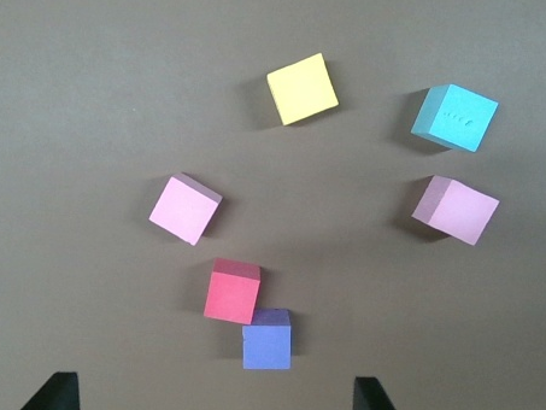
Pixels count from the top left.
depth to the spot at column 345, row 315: 25.1 inches
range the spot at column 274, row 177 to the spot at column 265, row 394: 12.1 inches
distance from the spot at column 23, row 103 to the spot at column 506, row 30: 23.7 inches
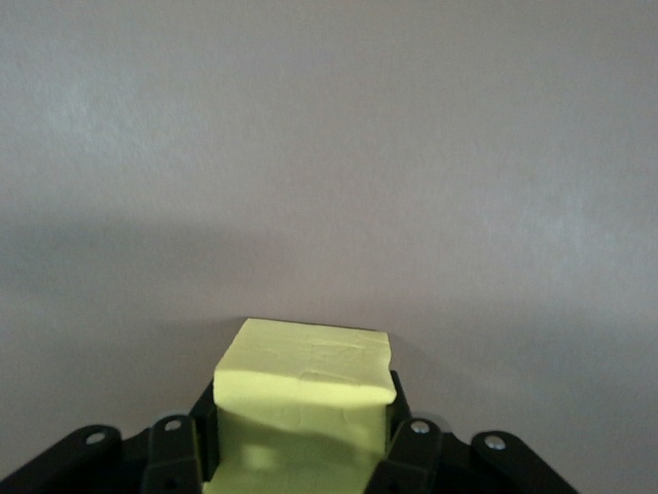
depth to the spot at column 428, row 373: 7.5 inches
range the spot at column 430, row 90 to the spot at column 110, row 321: 7.3 inches
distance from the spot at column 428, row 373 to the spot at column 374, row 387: 2.8 inches
